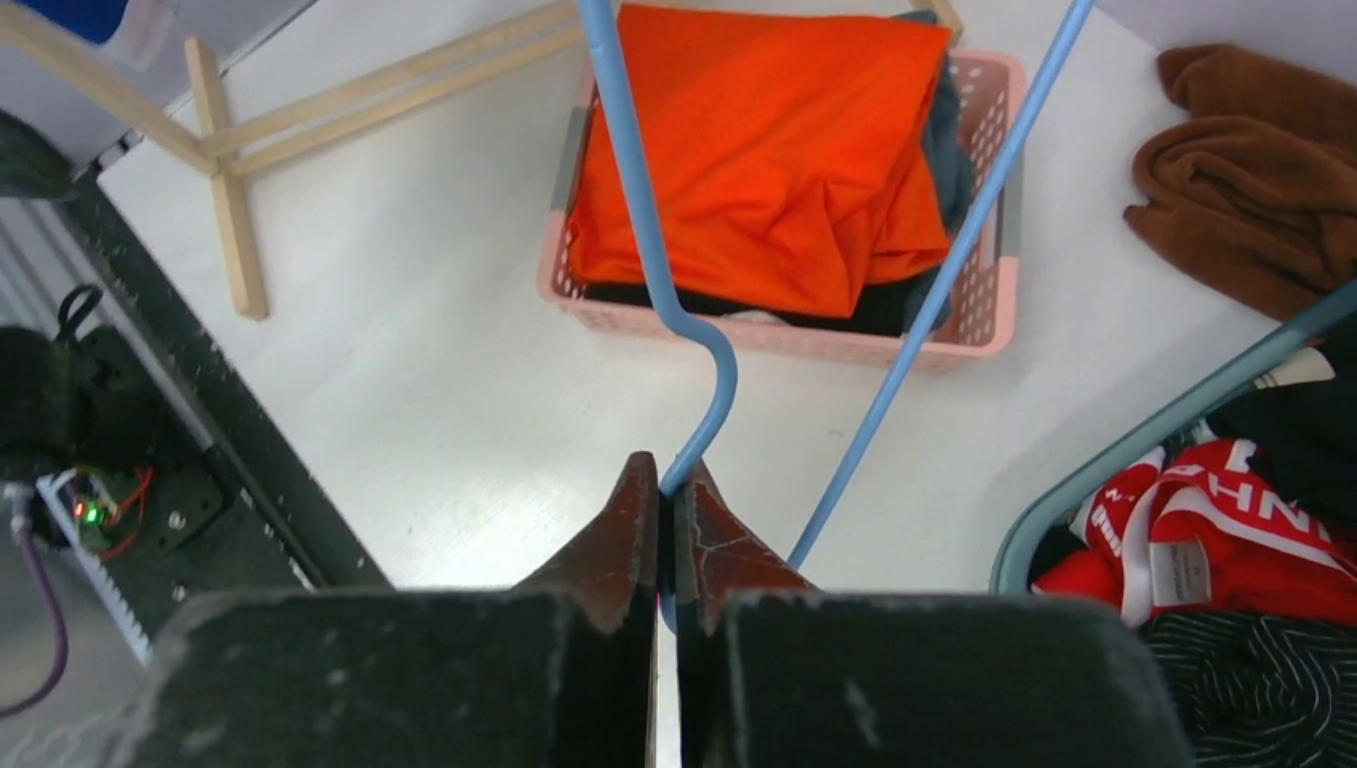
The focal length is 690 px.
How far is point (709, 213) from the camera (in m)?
0.433
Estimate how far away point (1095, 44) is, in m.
0.535
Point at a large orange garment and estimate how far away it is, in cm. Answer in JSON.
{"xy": [784, 100], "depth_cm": 42.8}
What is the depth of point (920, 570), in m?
0.459
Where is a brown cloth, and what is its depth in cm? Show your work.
Pixel: (1245, 175)
Edges: (1226, 293), (1283, 63)
Size in pixels = √((1283 - 1226)² + (293 - 63)²) = 237 px
Physical size ≈ 15.5 cm
Distance = focal length · physical size / size in pixels = 690 · 15.5 / 237 = 45.1 cm
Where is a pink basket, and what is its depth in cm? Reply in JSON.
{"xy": [973, 336], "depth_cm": 44.3}
